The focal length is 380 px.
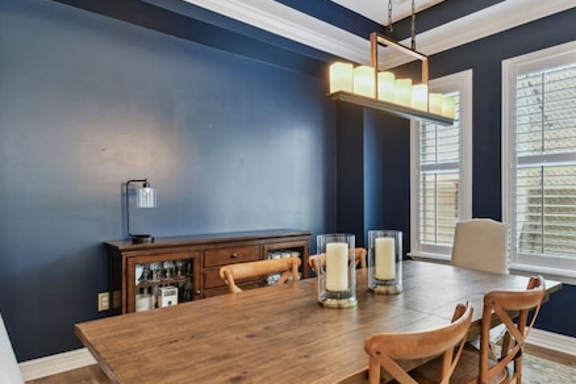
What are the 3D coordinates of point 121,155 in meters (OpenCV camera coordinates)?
(-1.30, -0.29, 3.22)

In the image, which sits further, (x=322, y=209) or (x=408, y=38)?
(x=322, y=209)

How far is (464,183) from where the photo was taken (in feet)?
11.4

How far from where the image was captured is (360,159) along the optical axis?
13.8ft

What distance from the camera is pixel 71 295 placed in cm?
302

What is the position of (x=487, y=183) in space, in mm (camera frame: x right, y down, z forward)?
(1862, -80, 3287)

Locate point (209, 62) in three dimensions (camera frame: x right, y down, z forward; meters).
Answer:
(-0.70, -1.21, 3.64)

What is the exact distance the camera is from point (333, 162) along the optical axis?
4539 mm

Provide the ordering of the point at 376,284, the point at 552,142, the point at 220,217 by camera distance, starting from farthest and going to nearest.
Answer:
the point at 220,217, the point at 552,142, the point at 376,284

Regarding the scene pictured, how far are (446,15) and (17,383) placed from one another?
372 cm

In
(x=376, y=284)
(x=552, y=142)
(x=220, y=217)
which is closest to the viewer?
(x=376, y=284)

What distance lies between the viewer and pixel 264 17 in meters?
3.28

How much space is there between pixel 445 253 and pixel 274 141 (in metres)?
2.12

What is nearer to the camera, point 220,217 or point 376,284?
point 376,284

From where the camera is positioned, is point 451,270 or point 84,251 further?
point 84,251

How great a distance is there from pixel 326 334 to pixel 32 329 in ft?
8.23

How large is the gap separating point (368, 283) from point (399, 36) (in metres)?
2.79

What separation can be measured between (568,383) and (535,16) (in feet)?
9.33

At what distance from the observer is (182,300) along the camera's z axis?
3.15 meters

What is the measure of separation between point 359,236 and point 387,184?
0.70 m

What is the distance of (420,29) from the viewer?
349 cm

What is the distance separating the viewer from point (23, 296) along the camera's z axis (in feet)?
9.41

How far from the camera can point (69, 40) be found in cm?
302
